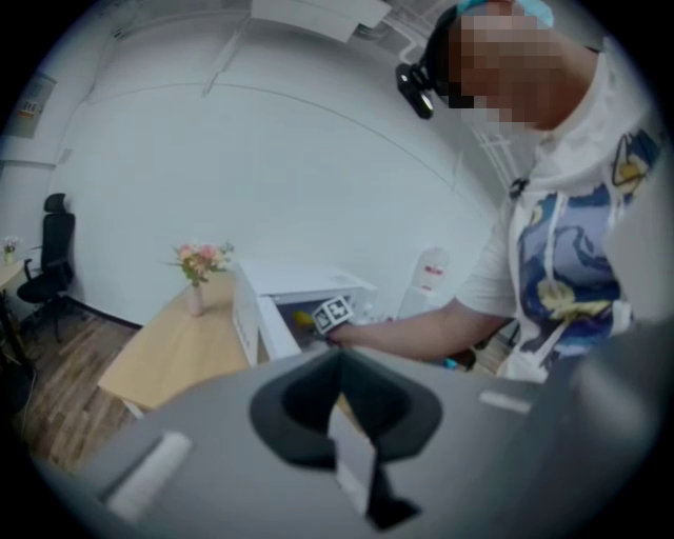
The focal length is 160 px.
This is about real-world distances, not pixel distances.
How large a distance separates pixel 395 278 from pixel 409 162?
116.2cm

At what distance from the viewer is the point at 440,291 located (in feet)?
6.421

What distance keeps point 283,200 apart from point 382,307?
53.66 inches

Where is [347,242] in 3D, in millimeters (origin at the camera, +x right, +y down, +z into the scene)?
(68, -218, 1274)

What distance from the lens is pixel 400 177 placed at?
51.06 inches

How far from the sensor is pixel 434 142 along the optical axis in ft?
4.382

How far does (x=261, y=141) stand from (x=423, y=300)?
1941 mm

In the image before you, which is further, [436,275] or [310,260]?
[436,275]

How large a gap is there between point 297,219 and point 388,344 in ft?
3.316

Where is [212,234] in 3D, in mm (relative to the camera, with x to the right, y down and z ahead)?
(-864, -242, 907)

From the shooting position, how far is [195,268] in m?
0.388

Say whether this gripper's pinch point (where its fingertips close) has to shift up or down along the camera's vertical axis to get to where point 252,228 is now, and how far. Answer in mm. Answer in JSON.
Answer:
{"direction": "up", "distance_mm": 333}

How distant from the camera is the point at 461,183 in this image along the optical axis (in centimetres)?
163.4

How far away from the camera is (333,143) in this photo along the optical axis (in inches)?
40.26

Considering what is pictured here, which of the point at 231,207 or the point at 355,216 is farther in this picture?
the point at 355,216

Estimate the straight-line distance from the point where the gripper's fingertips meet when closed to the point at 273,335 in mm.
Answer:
141

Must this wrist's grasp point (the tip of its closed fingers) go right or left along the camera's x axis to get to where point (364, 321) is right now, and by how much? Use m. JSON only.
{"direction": "right", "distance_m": 0.093}

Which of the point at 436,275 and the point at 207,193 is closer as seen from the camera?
the point at 207,193

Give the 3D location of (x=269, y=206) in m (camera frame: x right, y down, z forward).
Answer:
(-0.478, -0.431, 1.000)

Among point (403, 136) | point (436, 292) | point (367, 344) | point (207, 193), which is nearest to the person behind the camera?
point (367, 344)

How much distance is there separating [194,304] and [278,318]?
1.583 ft

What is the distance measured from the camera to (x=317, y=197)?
109.9 centimetres

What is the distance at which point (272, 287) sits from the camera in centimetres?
35.0

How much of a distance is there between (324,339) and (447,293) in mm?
2281

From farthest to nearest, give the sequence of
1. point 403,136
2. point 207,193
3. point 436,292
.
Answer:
point 436,292, point 403,136, point 207,193

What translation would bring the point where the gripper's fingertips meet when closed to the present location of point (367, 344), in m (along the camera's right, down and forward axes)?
(0.061, 0.129, 0.250)

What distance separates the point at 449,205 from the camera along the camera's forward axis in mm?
1625
